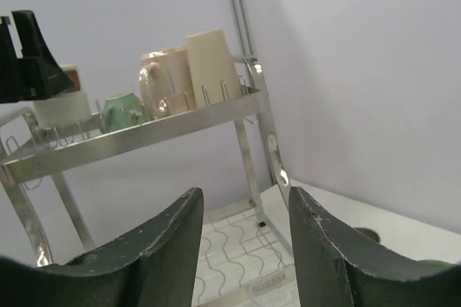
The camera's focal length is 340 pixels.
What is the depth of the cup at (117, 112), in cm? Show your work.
True span: about 6.6 cm
Endpoints: (103, 116), (143, 106)
Span in the image = sqrt((143 - 103)^2 + (116 - 106)^2) = 41 px
Depth = focal length * true span / span in the image = 340 * 6.6 / 41 = 54.7 cm
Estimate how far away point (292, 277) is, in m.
0.572
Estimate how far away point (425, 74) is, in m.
0.605
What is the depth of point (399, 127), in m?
0.686
